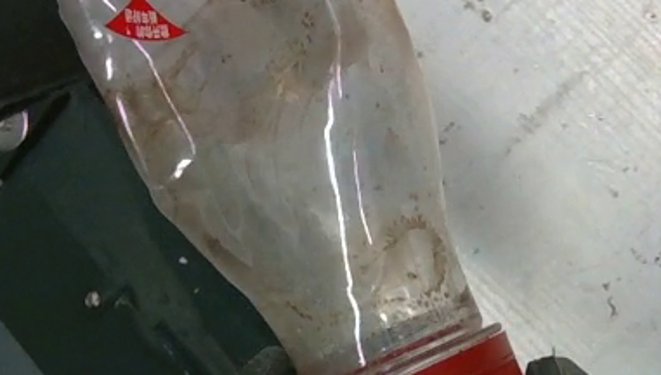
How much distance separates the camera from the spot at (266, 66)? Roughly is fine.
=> 5 in
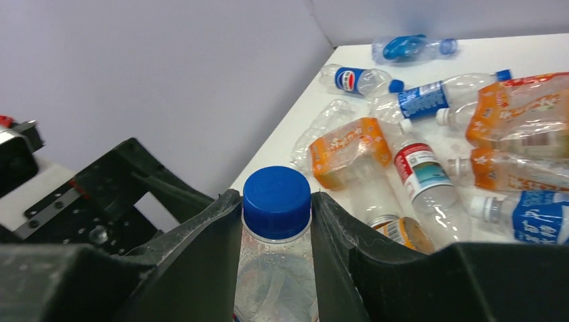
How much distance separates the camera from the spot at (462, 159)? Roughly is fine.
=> 17 in
